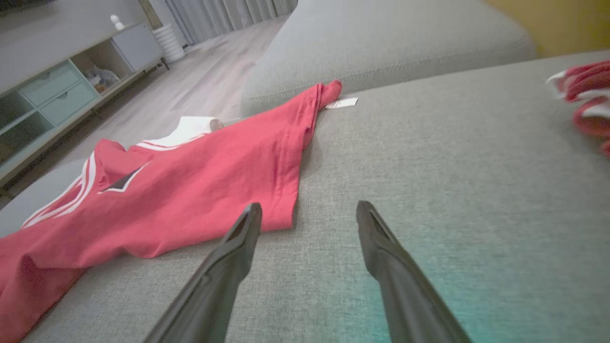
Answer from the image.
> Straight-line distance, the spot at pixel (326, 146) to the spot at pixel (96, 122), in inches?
101.1 inches.
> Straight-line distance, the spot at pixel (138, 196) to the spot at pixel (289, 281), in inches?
5.4 inches.
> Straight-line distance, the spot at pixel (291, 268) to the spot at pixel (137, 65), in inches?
112.0 inches.
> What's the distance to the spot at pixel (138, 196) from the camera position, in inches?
7.0 inches.
